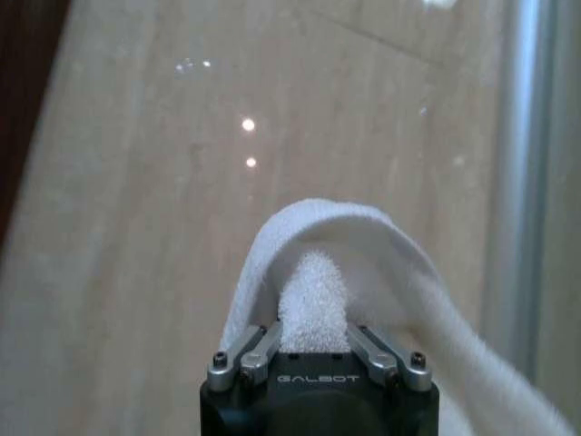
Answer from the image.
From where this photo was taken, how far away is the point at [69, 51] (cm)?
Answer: Roughly 31 centimeters
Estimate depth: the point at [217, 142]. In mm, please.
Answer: Roughly 328 millimeters
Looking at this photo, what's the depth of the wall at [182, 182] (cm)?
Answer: Roughly 32 centimeters
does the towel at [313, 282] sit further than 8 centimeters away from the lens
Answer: Yes
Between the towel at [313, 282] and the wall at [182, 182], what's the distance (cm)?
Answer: Roughly 21 centimeters
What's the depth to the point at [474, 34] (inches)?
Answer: Roughly 15 inches
